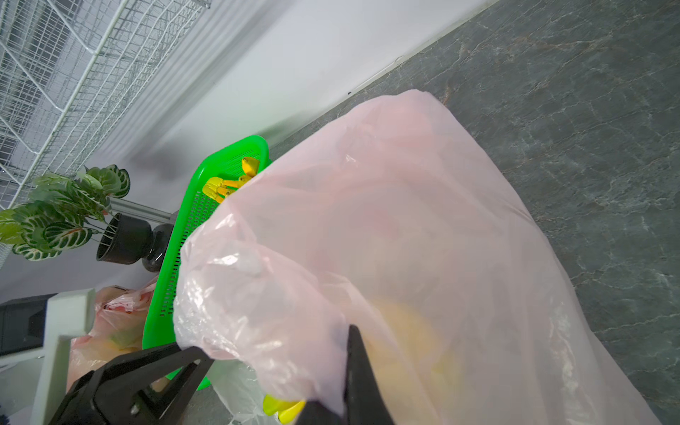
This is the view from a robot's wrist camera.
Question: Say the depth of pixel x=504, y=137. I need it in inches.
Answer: 11.3 inches

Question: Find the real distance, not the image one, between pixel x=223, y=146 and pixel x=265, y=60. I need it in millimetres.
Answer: 246 millimetres

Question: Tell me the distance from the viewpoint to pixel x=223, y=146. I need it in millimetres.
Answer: 582 millimetres

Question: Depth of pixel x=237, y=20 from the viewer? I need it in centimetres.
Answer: 37.0 centimetres

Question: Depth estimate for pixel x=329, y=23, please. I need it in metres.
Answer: 0.380 metres

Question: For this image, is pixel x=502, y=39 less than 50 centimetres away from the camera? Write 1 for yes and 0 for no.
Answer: 1

